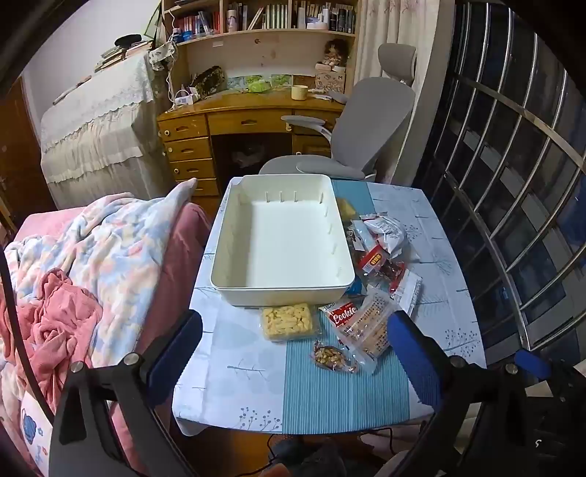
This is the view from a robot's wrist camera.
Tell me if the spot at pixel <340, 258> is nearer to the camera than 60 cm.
yes
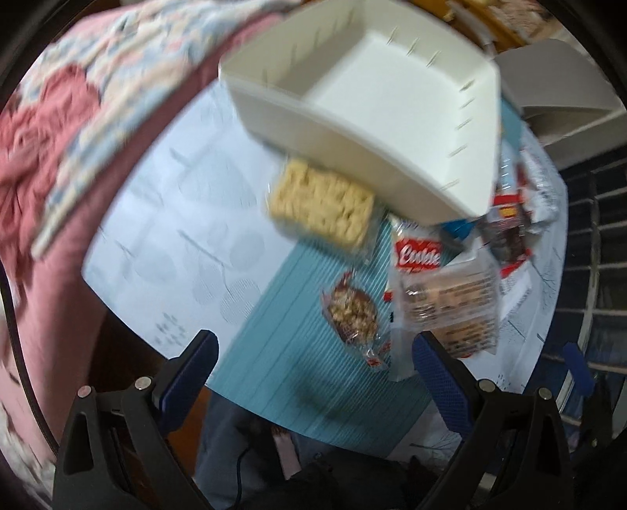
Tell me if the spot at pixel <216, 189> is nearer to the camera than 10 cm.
no
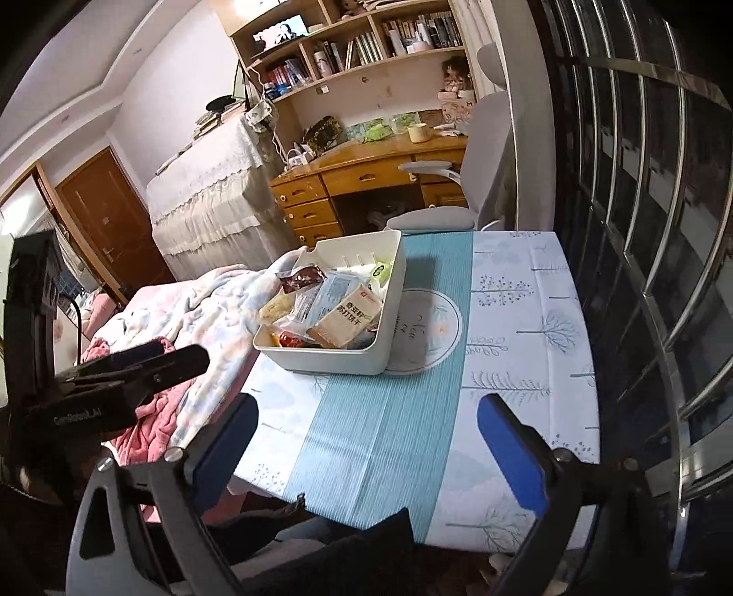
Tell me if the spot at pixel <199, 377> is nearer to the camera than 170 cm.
yes
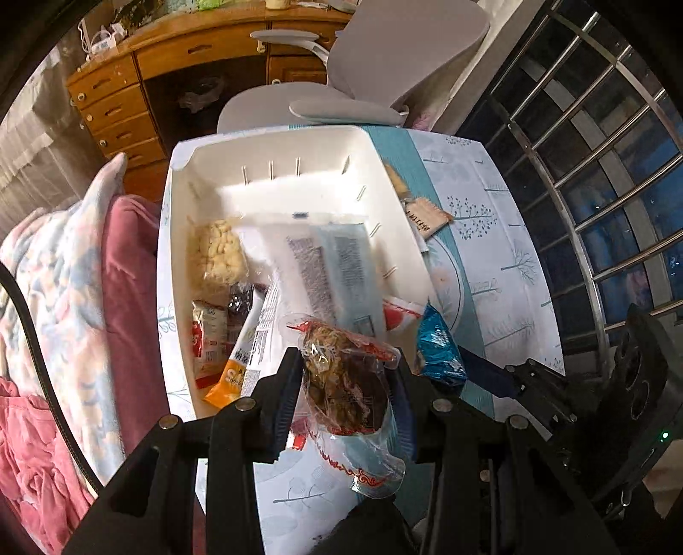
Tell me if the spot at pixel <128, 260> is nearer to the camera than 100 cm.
yes
